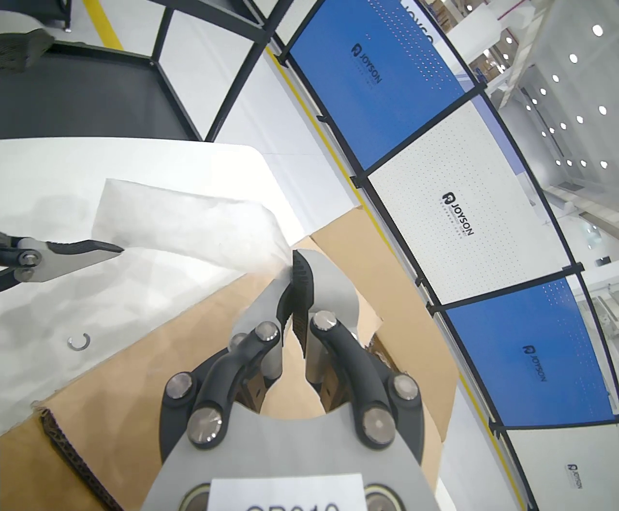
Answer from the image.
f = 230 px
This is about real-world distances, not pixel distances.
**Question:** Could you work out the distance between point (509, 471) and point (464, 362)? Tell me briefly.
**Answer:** About 1.36m, straight-line.

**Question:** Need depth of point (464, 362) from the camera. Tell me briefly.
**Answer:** Somewhere near 2.27m.

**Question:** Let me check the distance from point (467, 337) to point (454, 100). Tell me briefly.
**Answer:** Estimated: 2.08m.

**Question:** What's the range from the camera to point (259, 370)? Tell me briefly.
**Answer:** I'd say 0.08m.

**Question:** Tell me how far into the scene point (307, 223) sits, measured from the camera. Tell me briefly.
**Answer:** Depth: 1.48m.

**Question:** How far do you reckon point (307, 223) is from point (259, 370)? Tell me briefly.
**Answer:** Straight line: 1.42m.

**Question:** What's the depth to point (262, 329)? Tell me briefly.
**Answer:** About 0.08m.

